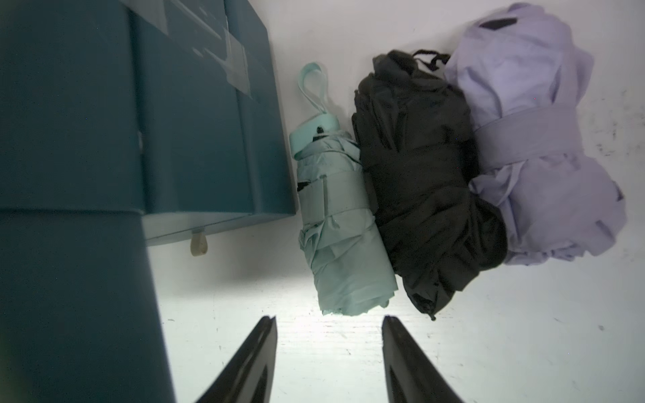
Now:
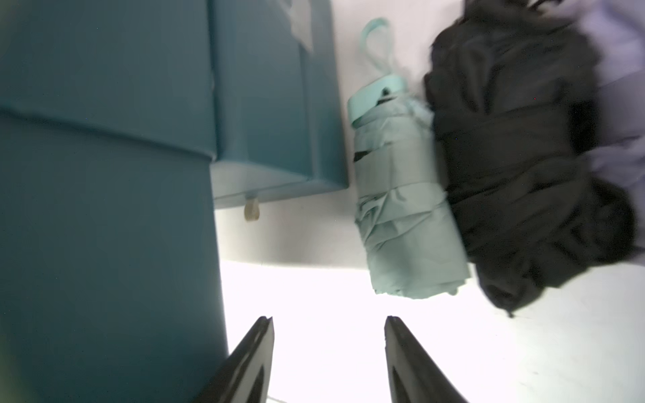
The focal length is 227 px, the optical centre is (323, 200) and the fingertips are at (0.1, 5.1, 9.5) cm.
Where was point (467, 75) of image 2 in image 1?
[381, 119]
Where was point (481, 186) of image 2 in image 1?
[398, 210]
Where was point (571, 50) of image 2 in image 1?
[448, 105]
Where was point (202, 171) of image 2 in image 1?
[133, 225]
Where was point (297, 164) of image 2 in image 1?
[237, 203]
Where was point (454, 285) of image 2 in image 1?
[384, 298]
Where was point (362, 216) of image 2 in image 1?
[305, 243]
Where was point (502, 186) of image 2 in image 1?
[413, 211]
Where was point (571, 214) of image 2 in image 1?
[463, 230]
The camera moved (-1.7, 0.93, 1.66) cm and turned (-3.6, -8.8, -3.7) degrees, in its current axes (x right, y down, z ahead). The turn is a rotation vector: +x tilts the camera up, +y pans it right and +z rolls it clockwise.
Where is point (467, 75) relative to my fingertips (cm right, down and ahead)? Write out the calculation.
Match in image 1: (381, 119)
Lens distortion: small
With the camera's turn undone = (381, 119) rotated by (3.6, 8.8, 3.7) degrees = (428, 103)
Shift in x = 428 − 467 = -39 px
Pixels from centre = 428 − 323 = 105 px
Depth = (focal length × move right − pixels from centre × move ahead) / shift = (227 × (-1.7) − 105 × 1.66) / (-39) = (-385.9 − 174.3) / (-39) = -560.2 / (-39) = 14.4 cm
Right of the camera ≈ 9.2 cm
Down from the camera ≈ -7.5 cm
Offset = (right, down, depth) − fingertips = (9.2, -7.5, 14.4) − (0.1, 5.1, 9.5) = (9.1, -12.6, 4.9) cm
Between the fingers? no
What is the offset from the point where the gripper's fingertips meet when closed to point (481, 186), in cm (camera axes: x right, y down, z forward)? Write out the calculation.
Match in image 1: (398, 210)
Lens distortion: small
With the camera's turn undone = (398, 210) rotated by (3.6, 8.8, 3.7) degrees = (439, 202)
Shift in x = 439 − 481 = -42 px
Pixels from centre = 439 − 323 = 116 px
Depth = (focal length × move right − pixels from centre × move ahead) / shift = (227 × (-1.7) − 116 × 1.66) / (-42) = (-385.9 − 192.56) / (-42) = -578.46 / (-42) = 13.8 cm
Right of the camera = (x − centre x) × depth / focal length = (481 − 323) × 13.8 / 227 = 9.6 cm
Down from the camera = (y − centre y) × depth / focal length = (186 − 200) × 13.8 / 227 = -0.9 cm
Offset = (right, down, depth) − fingertips = (9.6, -0.9, 13.8) − (0.1, 5.1, 9.5) = (9.5, -6.0, 4.3) cm
Between the fingers? no
